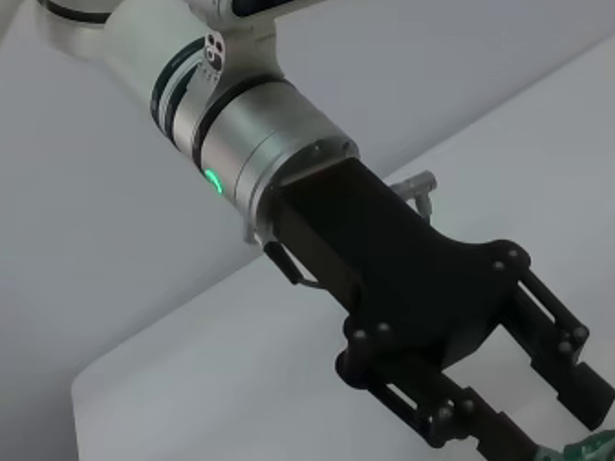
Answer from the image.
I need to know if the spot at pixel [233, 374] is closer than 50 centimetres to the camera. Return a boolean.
False
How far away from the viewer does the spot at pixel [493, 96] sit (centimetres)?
93.8 centimetres.
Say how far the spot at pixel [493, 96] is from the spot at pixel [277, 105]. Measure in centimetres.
49.2 centimetres.
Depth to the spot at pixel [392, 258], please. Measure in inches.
17.2 inches.
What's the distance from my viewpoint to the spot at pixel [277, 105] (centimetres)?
47.9 centimetres.
